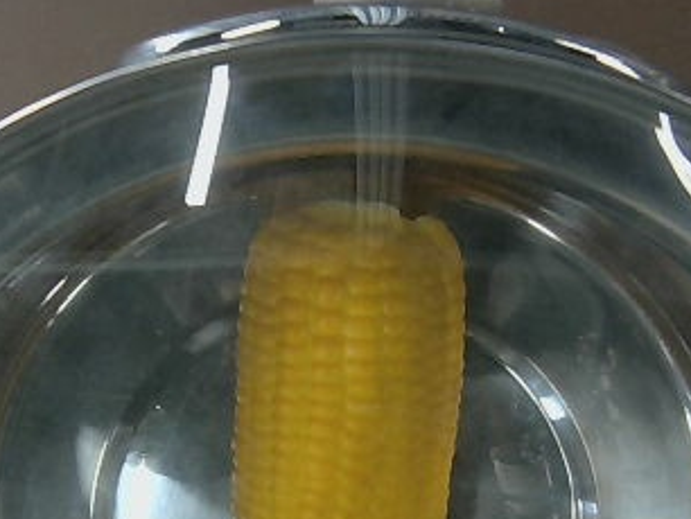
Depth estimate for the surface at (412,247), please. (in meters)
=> 0.22
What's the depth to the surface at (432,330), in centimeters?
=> 22
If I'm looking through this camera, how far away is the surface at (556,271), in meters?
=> 0.25
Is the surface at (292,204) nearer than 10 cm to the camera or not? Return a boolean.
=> False
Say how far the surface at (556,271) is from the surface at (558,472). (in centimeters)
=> 7
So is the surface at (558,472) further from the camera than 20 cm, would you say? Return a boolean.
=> True
